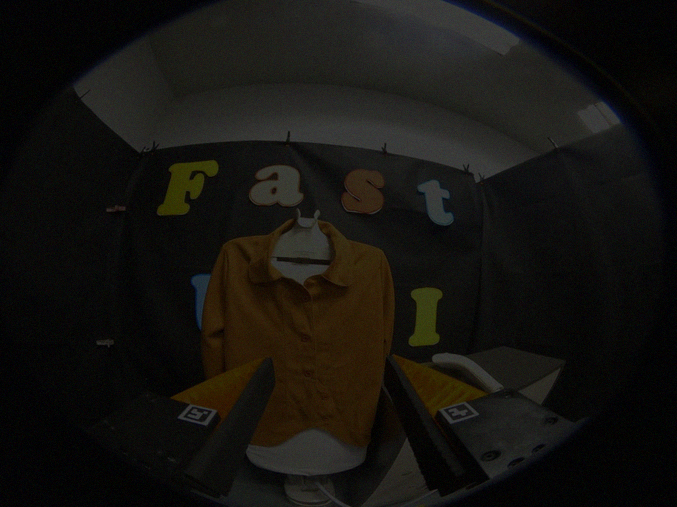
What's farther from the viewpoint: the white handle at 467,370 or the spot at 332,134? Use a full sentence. Of the white handle at 467,370 and the spot at 332,134, the more distant from the viewpoint is the spot at 332,134.
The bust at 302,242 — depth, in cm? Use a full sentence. The distance from the camera to the bust at 302,242 is 50.6 cm.
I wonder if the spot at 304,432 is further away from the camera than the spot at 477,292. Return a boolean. False
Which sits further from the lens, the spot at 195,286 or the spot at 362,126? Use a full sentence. Seen from the camera, of the spot at 362,126 and the spot at 195,286 the further one is the spot at 362,126.
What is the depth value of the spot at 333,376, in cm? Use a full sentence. The range from the camera to the spot at 333,376 is 42.2 cm.
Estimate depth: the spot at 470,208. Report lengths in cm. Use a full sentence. The distance between the lens and the spot at 470,208 is 121.6 cm.
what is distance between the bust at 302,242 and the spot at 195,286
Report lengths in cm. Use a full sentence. The vector from the bust at 302,242 to the spot at 195,286 has a length of 58.6 cm.
